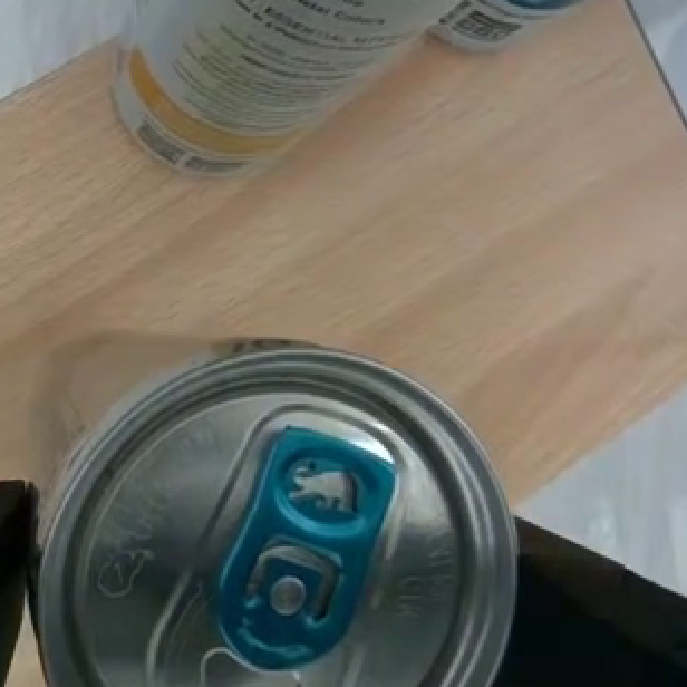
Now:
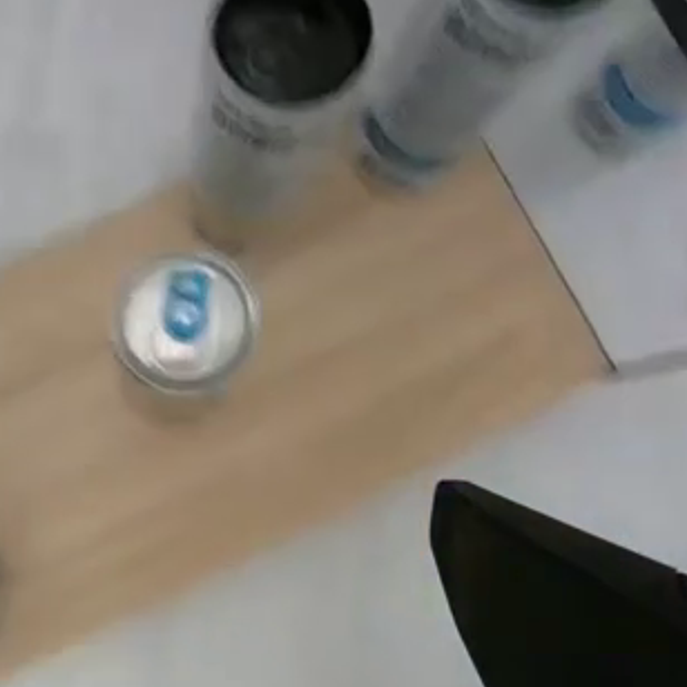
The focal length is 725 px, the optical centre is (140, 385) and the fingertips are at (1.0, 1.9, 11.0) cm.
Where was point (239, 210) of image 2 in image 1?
[258, 113]
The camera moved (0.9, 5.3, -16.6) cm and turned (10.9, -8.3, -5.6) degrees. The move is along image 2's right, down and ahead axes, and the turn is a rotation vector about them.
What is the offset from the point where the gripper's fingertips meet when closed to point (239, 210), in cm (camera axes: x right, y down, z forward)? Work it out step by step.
Match in image 1: (258, 113)
Lens distortion: small
Without the rotation = (258, 113) rotated by (-10.9, 8.3, 5.6) degrees = (380, 272)
Disparity in x = 380 - 239 = 141 px
Pixels from centre = 380 - 140 = 240 px
Depth = (focal length * move right - pixels from centre * move ahead) / disparity = (725 * 0.9 - 240 * (-16.6)) / 141 = (652.5 - (-3984)) / 141 = 4636.5 / 141 = 32.9 cm
Right of the camera = (x - centre x) * depth / focal length = (239 - 140) * 32.9 / 725 = 4.5 cm
Down from the camera = (y - centre y) * depth / focal length = (210 - 385) * 32.9 / 725 = -7.9 cm
Offset = (right, down, depth) - fingertips = (4.5, -7.9, 32.9) - (1.0, 1.9, 11.0) = (3.5, -9.8, 21.9) cm
Between the fingers? no
